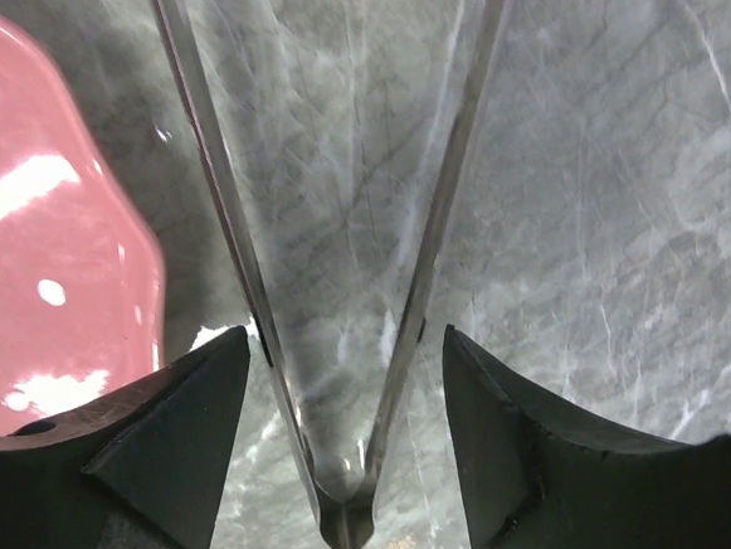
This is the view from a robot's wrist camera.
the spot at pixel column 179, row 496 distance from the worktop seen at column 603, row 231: 5.8 inches
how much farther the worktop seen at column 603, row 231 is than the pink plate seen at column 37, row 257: 1.1 inches
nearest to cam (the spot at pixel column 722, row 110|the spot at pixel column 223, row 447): the spot at pixel column 223, row 447
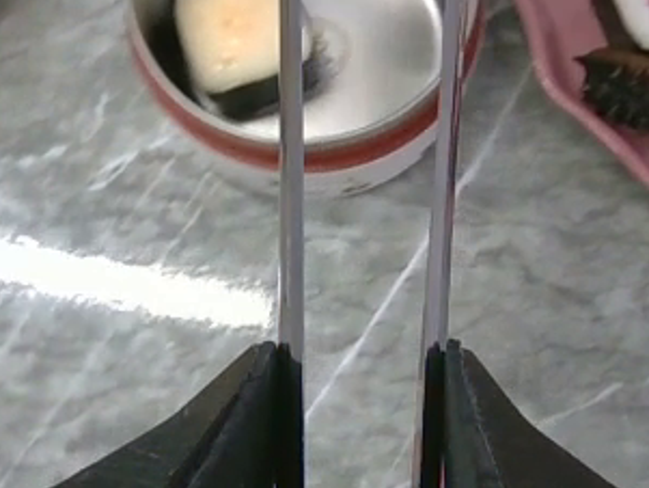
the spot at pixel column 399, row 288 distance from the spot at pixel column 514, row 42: 4.1 inches
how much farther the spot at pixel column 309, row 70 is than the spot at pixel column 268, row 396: 6.9 inches
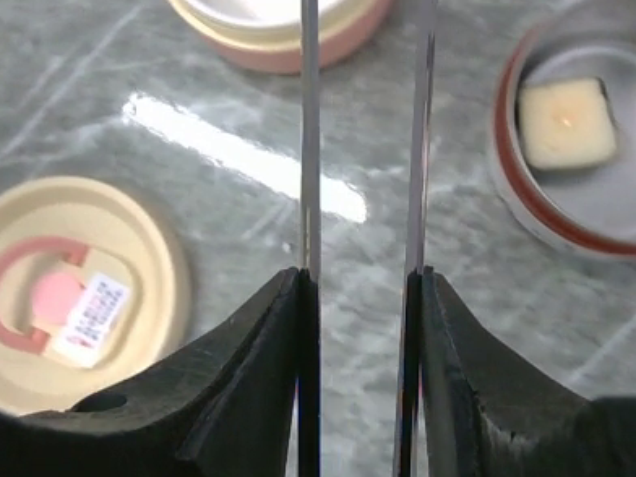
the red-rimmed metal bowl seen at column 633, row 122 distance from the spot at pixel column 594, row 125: 1.4 inches
